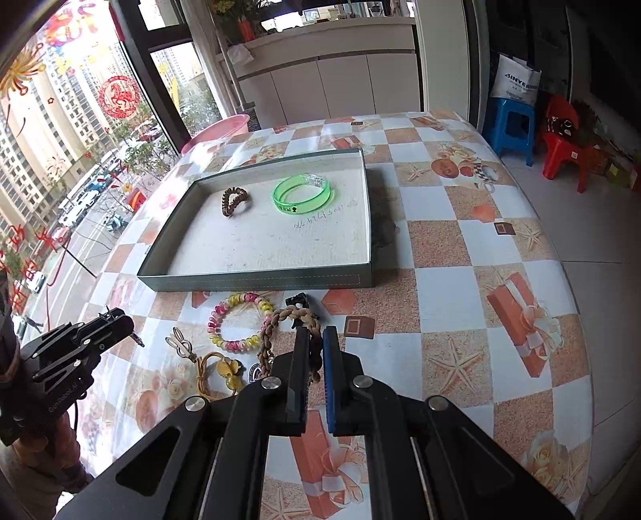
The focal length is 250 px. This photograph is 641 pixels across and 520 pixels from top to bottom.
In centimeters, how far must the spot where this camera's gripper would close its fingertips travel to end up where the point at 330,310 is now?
9.3

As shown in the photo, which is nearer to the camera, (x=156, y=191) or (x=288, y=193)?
(x=288, y=193)

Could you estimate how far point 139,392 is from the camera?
8.12 inches

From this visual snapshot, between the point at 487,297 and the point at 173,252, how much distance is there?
0.399 m

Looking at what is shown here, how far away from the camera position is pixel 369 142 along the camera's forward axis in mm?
386

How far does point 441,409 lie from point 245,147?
1.909ft

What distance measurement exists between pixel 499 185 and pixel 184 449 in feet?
1.299

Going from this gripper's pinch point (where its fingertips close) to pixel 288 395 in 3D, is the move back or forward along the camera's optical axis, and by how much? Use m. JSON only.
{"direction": "back", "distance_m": 0.059}

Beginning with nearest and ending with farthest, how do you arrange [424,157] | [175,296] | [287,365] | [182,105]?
[287,365], [175,296], [424,157], [182,105]

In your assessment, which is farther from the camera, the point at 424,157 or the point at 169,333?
the point at 424,157

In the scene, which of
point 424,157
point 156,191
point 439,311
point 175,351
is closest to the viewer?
point 439,311

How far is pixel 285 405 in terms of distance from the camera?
2.71 inches

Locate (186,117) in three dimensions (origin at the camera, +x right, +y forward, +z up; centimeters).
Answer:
(-74.8, 109.4, 91.7)

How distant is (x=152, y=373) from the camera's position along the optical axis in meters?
0.219

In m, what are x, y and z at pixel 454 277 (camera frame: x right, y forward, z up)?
(0.133, 0.208, -0.004)

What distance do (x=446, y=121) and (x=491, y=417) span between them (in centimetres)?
53.6

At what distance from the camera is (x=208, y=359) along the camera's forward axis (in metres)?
0.216

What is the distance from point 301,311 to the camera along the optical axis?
0.142 m

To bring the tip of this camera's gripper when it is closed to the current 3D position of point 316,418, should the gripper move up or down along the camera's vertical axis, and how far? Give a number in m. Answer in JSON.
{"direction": "down", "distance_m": 0.076}

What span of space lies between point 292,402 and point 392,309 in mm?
159

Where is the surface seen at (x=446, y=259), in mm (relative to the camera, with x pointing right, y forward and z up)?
(133, 221, 14)

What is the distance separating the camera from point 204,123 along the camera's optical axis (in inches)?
49.94

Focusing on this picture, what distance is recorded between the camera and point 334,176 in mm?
337

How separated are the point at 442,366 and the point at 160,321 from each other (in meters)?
0.308

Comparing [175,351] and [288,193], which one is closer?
[175,351]

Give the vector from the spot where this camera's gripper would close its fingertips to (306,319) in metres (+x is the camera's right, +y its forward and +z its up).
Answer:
(-0.005, 0.009, 0.010)

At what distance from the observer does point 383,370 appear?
179 mm
